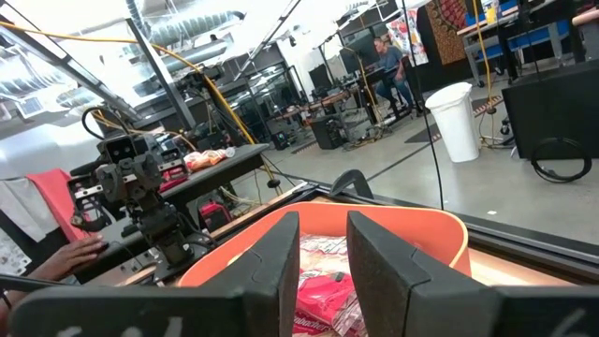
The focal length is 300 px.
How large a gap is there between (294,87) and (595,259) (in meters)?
5.136

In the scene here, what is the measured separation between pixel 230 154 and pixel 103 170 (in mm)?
650

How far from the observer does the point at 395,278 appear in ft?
0.214

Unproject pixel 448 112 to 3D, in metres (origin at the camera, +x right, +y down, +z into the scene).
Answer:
(1.167, -0.439, 2.318)

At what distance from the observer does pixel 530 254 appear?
325 mm

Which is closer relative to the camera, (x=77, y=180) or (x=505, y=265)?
(x=505, y=265)

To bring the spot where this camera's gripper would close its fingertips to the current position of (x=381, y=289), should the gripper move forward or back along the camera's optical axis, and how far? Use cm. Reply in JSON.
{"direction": "back", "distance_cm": 3.6}

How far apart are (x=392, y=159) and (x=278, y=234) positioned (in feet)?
10.771

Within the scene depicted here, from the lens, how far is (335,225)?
36.1 centimetres

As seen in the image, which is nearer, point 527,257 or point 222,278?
point 222,278

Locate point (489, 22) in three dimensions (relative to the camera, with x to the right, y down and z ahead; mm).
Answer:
(1462, -1115, 2270)

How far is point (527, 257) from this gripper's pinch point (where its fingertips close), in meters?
0.337

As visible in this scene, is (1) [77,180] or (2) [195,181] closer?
(1) [77,180]

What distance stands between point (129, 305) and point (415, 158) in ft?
10.489

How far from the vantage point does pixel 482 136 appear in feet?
8.410

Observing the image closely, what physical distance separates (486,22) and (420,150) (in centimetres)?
126.4

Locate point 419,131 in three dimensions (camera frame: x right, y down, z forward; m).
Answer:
(1.505, -0.471, 3.707)

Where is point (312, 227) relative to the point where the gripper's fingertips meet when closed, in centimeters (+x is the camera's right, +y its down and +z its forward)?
(0.9, 5.8, 29.0)

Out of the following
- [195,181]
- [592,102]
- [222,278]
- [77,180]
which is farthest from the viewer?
[592,102]

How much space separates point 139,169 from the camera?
52.1 cm

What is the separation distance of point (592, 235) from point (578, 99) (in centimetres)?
79.6

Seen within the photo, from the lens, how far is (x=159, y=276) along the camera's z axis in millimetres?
659

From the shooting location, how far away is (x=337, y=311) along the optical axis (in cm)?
22.6

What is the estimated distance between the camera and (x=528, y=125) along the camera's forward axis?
1.851 m

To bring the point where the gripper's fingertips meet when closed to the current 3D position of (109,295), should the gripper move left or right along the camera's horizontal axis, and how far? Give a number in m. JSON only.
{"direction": "left", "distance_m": 0.032}

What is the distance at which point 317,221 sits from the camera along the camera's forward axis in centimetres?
38.7

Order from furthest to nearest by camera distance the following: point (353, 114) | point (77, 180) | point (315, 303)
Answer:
point (353, 114)
point (77, 180)
point (315, 303)
